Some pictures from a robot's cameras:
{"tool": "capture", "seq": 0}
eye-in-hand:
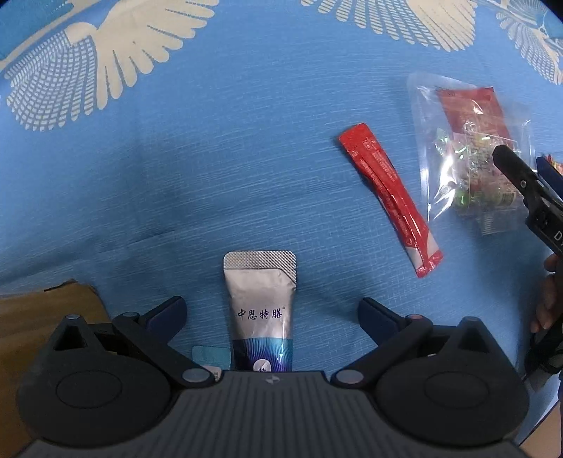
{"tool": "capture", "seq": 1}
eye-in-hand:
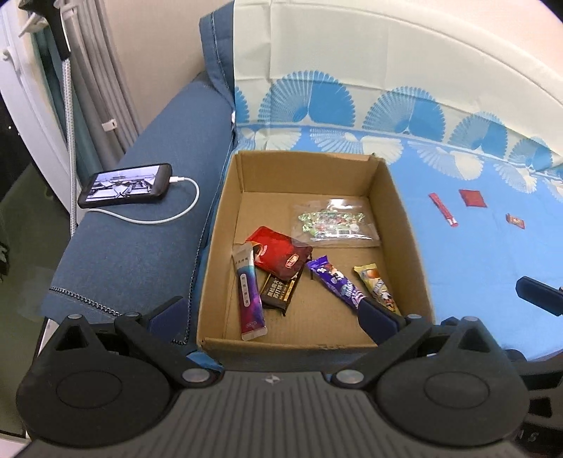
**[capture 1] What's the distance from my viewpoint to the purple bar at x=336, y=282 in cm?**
37.9 centimetres

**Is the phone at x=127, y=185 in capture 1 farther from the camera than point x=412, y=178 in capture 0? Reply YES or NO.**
YES

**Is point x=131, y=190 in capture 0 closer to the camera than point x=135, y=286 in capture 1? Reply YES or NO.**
YES

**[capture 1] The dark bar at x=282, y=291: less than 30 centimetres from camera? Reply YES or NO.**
NO

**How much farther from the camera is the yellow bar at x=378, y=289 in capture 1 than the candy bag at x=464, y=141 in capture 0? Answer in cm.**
21.7 centimetres

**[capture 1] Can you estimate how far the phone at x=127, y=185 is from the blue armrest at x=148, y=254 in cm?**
12.2 centimetres

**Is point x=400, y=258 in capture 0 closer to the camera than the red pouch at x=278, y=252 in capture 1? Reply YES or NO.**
YES

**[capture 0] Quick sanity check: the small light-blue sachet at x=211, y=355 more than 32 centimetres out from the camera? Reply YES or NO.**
NO

